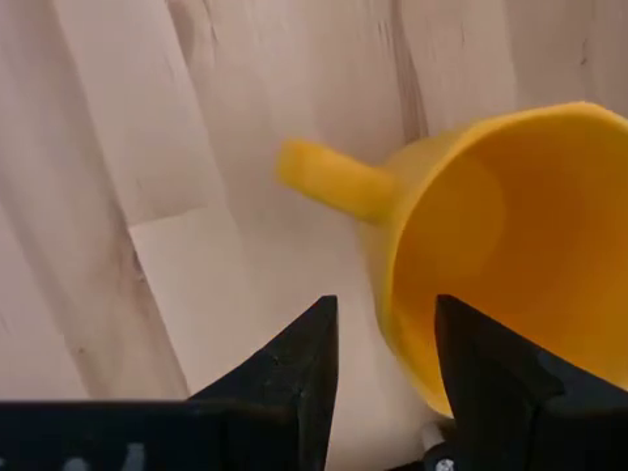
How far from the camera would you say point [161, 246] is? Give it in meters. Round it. Estimated at 0.20 m.
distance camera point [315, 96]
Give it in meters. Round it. The camera is 0.19 m from point [315, 96].
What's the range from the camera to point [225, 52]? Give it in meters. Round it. Somewhere near 0.18 m.
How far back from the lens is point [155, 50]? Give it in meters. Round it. Somewhere near 0.18 m.
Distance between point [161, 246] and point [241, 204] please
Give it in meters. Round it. Around 0.04 m.
